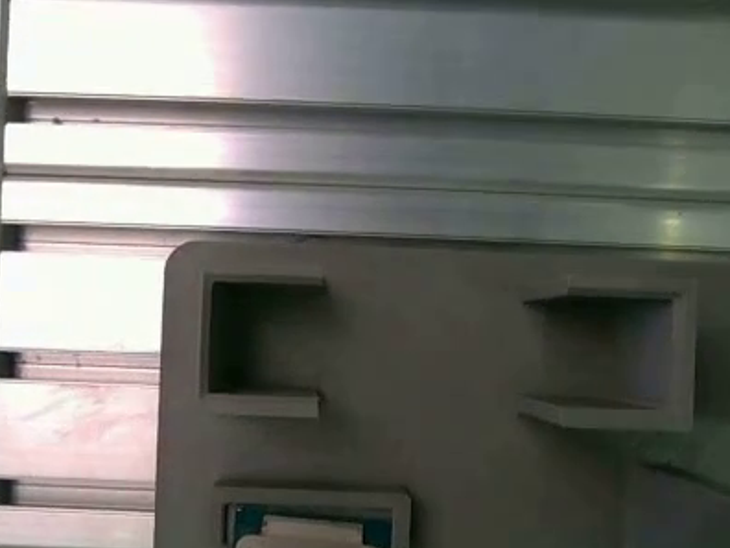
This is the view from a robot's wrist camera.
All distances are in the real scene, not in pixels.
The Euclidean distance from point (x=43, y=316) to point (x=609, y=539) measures 19 cm.
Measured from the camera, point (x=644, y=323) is 20 cm away.
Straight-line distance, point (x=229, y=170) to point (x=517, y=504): 14 cm.
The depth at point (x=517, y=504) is 22 cm.
